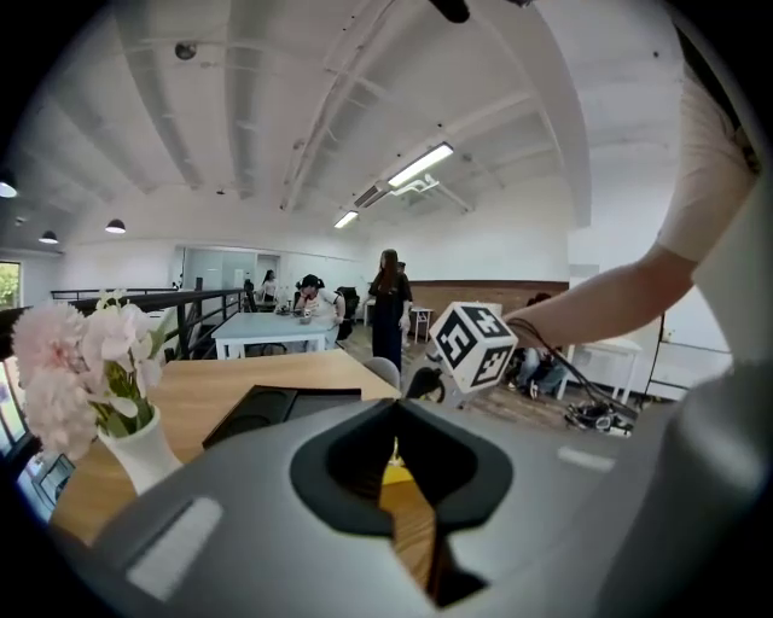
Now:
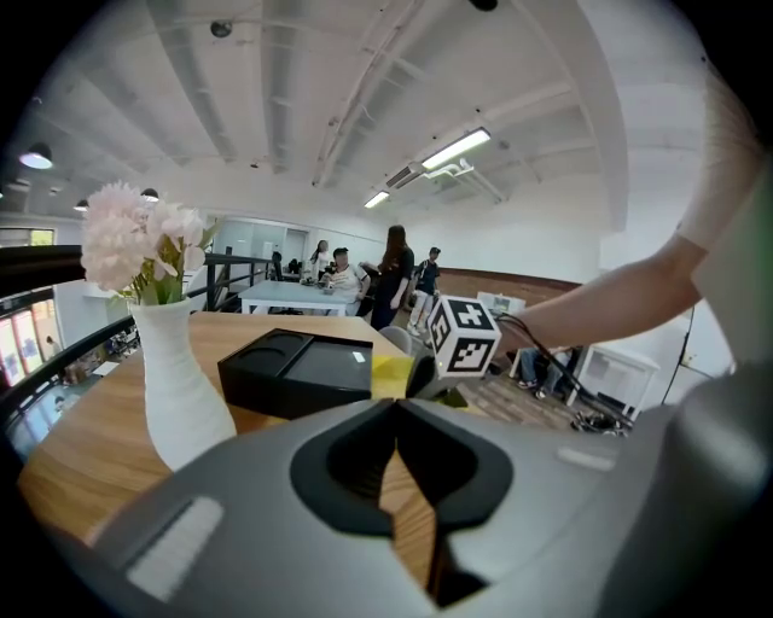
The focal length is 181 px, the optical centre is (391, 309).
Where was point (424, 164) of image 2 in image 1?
[390, 182]
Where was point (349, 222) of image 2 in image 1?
[320, 243]
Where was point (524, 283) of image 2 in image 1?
[499, 287]
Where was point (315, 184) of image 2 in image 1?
[283, 207]
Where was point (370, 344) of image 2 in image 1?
[358, 391]
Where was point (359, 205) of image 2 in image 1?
[328, 226]
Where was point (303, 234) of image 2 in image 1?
[275, 259]
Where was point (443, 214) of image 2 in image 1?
[413, 228]
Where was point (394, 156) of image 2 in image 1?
[360, 175]
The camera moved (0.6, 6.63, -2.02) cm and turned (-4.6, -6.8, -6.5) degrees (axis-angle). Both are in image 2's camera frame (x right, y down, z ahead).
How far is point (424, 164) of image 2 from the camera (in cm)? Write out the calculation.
Same point in image 1: (390, 182)
Lens distortion: too large to triangulate
Estimated depth ≈ 248.7 cm
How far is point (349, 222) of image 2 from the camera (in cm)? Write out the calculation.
Same point in image 1: (320, 243)
Lens distortion: small
With the camera's turn undone = (320, 243) rotated by (4.6, 6.8, 6.5) degrees = (350, 222)
Shift in x = 350 - 349 = 1 px, too small to triangulate
Estimated depth ≈ 557.9 cm
